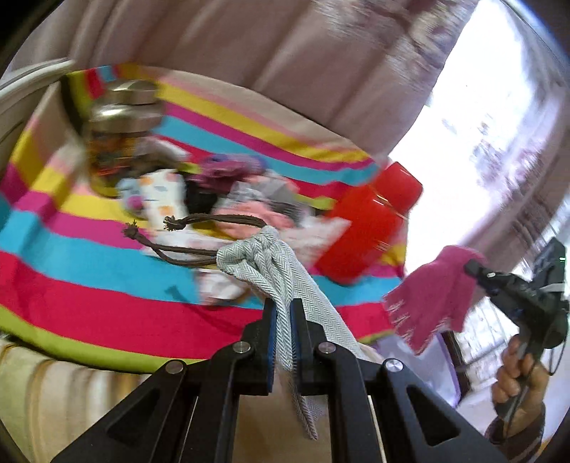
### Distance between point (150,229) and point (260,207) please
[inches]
They're about 6.7 in apart.

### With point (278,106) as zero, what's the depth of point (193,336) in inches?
Estimated -13.5 in.

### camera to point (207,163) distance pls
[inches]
Close to 16.9 in.

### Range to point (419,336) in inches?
The depth is 8.6 in.

